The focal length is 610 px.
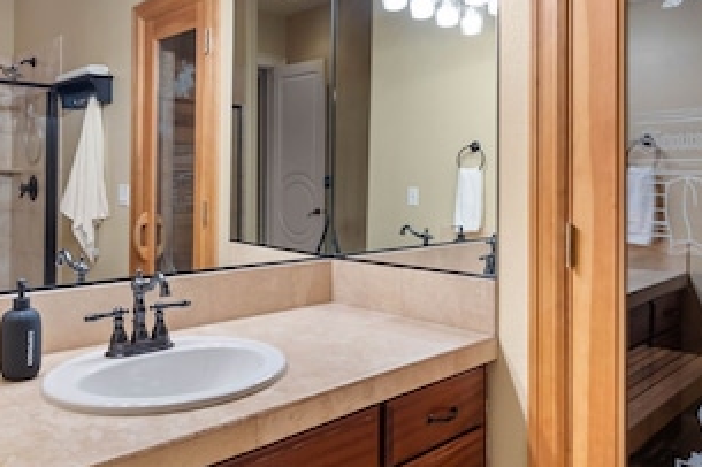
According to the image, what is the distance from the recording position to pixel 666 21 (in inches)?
58.1

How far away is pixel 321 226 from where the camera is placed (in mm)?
2199

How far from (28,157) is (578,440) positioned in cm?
154

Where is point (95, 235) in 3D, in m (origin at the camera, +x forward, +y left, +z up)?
(1.58, 0.69, 0.00)

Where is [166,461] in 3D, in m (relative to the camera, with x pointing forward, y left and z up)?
(1.00, 0.31, -0.37)

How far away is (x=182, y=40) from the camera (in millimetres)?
1771

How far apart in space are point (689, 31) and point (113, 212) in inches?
58.7

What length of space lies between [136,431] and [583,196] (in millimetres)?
1168

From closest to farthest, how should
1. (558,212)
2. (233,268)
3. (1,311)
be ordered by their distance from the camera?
(1,311) < (558,212) < (233,268)

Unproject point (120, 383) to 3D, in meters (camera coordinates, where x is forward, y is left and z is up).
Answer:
(1.39, 0.54, -0.34)

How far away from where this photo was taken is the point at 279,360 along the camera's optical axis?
1413mm

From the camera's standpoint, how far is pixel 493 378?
177cm

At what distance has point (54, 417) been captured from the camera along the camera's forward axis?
1.08m

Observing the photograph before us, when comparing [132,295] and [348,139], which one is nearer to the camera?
[132,295]

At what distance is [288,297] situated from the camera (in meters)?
2.03

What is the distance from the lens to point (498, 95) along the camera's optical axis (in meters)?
1.71

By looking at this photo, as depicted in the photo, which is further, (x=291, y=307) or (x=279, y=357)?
(x=291, y=307)

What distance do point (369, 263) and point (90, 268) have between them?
2.96 ft

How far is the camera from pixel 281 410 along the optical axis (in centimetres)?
118

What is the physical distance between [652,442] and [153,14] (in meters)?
1.70

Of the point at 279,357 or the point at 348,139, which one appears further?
the point at 348,139

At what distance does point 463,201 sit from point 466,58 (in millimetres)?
426

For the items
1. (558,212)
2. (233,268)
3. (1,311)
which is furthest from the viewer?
(233,268)
